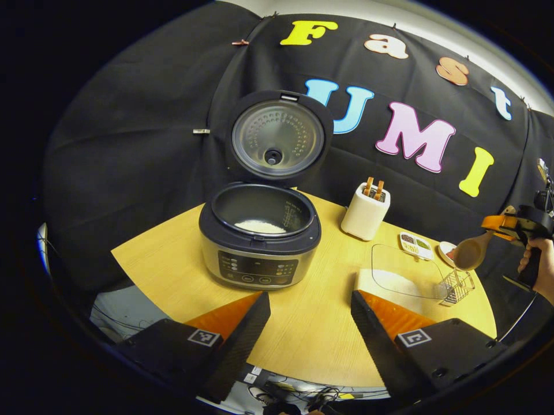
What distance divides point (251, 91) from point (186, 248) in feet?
2.98

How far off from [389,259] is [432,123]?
2.385ft

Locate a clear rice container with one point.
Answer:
[404,279]

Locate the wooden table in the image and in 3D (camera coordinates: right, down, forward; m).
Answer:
[311, 340], at (0.047, 0.273, 0.247)

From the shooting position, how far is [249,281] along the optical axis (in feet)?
0.98

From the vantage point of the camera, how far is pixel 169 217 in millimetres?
903

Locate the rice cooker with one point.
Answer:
(261,233)

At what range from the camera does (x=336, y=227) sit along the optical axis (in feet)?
2.04

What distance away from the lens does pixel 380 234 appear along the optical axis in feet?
2.04

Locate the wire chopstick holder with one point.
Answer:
(456, 283)

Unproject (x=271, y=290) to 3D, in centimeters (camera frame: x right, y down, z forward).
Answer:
(-1.8, 19.8, 35.3)

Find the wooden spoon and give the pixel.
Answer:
[470,252]

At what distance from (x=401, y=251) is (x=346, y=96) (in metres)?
0.80

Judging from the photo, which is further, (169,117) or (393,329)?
(169,117)

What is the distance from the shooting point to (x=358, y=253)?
0.51 m

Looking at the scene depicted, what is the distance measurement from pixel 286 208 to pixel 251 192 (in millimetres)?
97

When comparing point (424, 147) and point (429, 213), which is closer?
point (424, 147)

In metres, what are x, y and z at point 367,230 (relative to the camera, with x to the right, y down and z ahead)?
(0.298, 0.089, 0.552)

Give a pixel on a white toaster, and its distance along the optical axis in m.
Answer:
(365, 210), 0.531 m

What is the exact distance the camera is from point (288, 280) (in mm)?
307

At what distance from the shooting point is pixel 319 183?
85.3cm

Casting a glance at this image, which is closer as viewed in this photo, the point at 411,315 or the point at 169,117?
the point at 411,315

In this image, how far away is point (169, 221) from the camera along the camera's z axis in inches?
19.25
